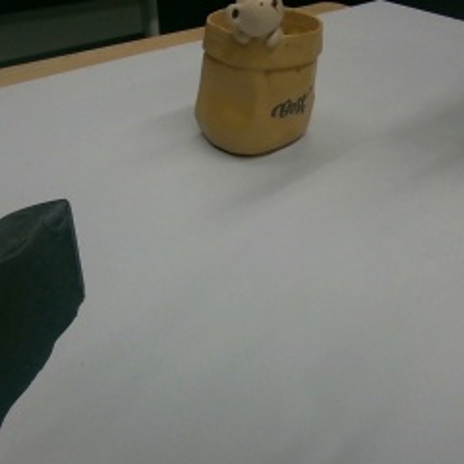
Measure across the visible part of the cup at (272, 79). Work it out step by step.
Physical span ≈ 7.5 cm
Opposite edges: (201, 71), (315, 84)
Span in the image = √((315 - 201)² + (84 - 71)²) = 115 px
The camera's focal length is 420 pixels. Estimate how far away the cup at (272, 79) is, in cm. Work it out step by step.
Depth = focal length × physical span / span in the image = 420 × 7.5 / 115 = 27.4 cm
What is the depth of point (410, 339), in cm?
18.5
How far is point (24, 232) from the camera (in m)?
0.066
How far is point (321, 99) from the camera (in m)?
0.369
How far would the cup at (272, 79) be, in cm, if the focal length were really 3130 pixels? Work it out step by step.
Depth = focal length × physical span / span in the image = 3130 × 7.5 / 115 = 204.1 cm
